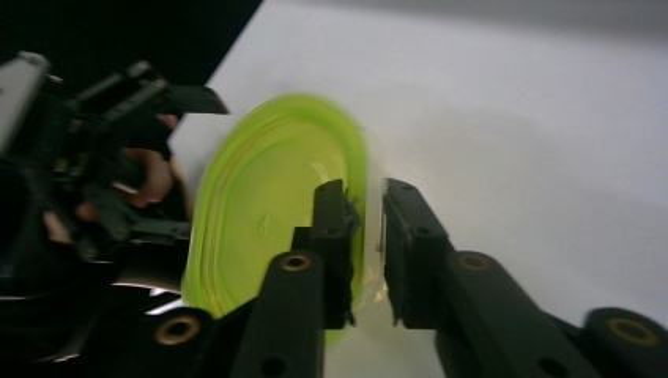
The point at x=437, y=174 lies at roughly sixteen centimetres from the camera.
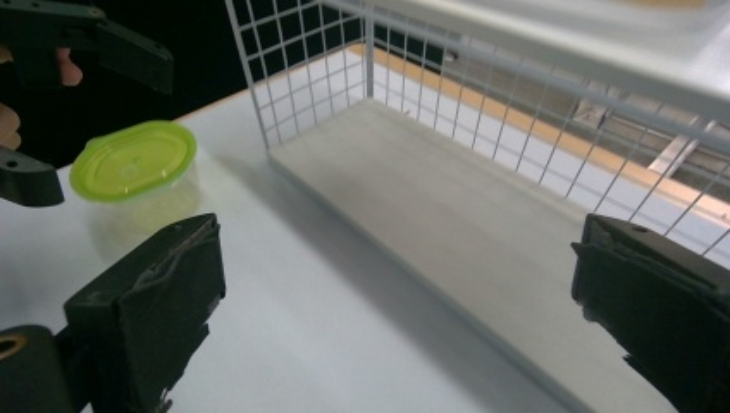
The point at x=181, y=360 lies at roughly seven centimetres from the camera.
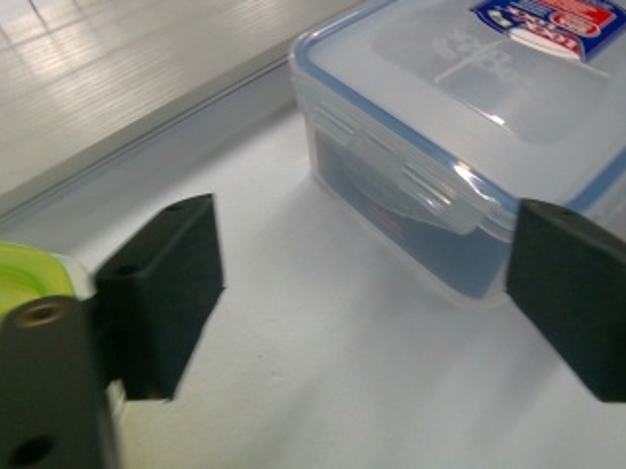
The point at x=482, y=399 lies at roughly fifteen centimetres from the camera.
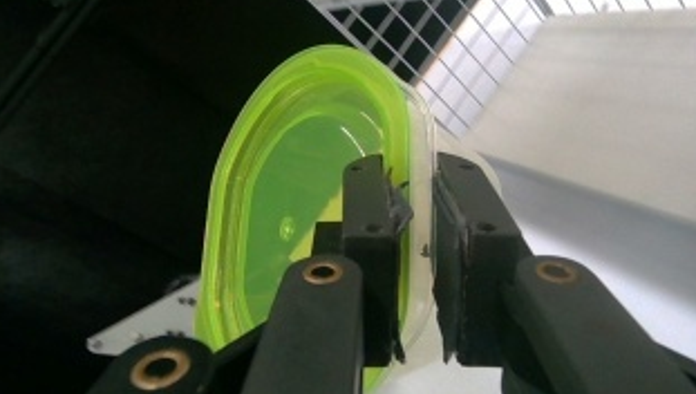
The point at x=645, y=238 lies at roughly twenty-nine centimetres from the camera.
